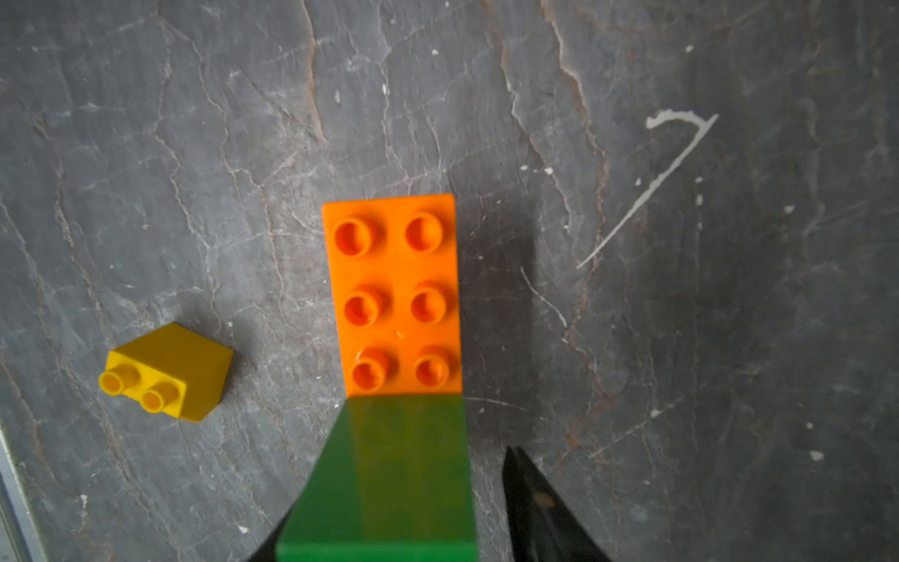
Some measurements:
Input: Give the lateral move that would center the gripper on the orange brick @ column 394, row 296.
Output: left 0.010 m
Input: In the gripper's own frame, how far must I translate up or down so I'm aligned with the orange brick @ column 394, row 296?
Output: up 0.049 m
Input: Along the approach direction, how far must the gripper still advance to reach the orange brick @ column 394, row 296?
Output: 0.007 m
